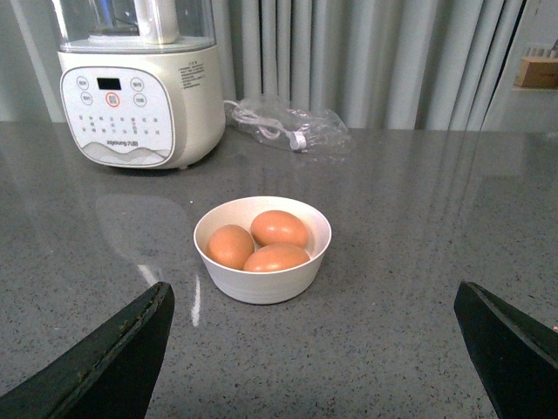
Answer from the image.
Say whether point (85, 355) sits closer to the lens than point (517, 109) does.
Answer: Yes
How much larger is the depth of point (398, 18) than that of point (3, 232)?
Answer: By about 0.249 m.
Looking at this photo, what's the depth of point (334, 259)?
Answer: 0.342 m from the camera.
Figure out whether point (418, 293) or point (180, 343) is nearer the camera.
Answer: I'd say point (180, 343).
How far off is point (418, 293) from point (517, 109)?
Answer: They're about 0.609 m apart.
